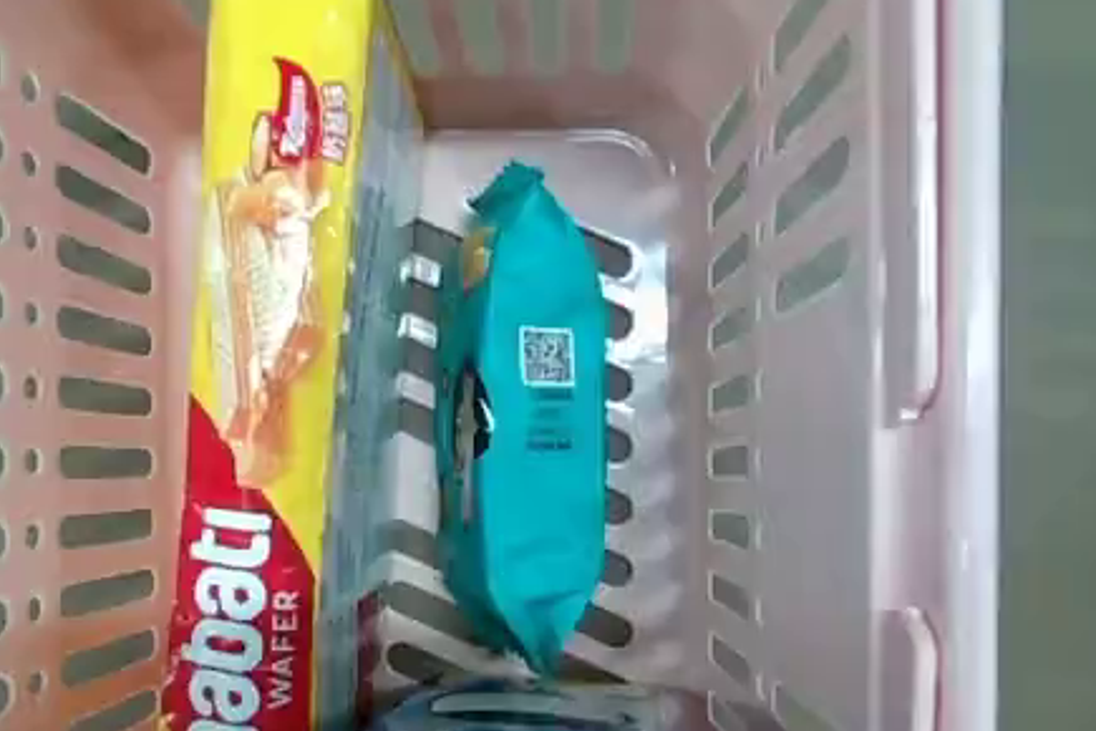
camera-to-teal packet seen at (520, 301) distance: 23.8 cm
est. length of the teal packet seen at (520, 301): 11.9 cm
